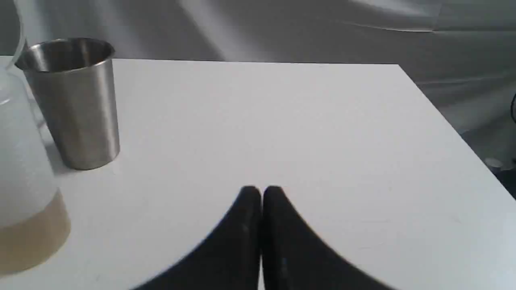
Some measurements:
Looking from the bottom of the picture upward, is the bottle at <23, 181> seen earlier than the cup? Yes
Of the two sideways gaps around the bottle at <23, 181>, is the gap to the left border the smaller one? Yes
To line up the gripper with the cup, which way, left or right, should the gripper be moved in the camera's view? Left
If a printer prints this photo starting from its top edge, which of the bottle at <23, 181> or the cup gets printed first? The cup
